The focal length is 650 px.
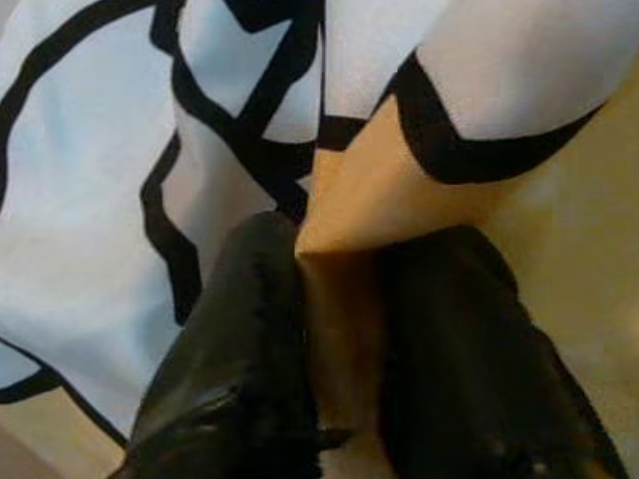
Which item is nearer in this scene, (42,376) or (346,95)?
(346,95)

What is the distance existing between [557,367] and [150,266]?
0.257ft

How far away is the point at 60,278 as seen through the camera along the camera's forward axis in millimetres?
130

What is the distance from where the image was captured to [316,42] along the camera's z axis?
0.11 m

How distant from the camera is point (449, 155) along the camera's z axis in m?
0.07

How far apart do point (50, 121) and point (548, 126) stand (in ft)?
0.35

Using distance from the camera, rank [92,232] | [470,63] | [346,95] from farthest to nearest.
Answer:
[92,232]
[346,95]
[470,63]

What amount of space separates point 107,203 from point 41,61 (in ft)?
0.13

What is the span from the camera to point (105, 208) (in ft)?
0.42

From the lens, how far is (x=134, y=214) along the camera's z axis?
124 mm

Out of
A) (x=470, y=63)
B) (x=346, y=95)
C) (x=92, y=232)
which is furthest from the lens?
(x=92, y=232)

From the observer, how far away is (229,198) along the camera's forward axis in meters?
0.12

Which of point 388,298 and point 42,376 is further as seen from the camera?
point 42,376

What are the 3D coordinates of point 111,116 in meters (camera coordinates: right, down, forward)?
(-0.043, -0.025, 0.130)

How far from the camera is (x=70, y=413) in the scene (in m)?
0.15

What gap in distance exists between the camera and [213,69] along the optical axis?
0.12 meters

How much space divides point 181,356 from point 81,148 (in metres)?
0.08

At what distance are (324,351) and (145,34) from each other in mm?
82

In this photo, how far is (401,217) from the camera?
0.240 feet

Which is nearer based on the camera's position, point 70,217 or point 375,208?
point 375,208

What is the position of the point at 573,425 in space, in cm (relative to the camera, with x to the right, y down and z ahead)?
(2.4, 1.8, 6.4)

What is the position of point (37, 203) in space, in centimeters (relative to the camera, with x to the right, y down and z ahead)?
(-6.0, -0.8, 13.6)
